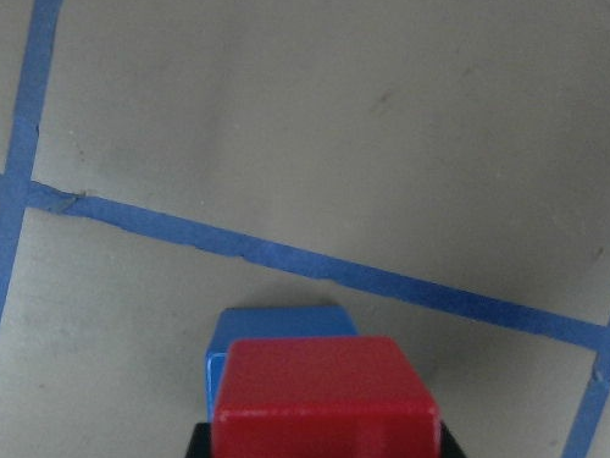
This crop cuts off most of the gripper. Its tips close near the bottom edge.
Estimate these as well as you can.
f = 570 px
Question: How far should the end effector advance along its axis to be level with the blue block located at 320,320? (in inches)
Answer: 1.7 in

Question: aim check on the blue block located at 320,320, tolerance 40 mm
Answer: yes

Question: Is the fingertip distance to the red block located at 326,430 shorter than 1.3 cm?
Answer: no

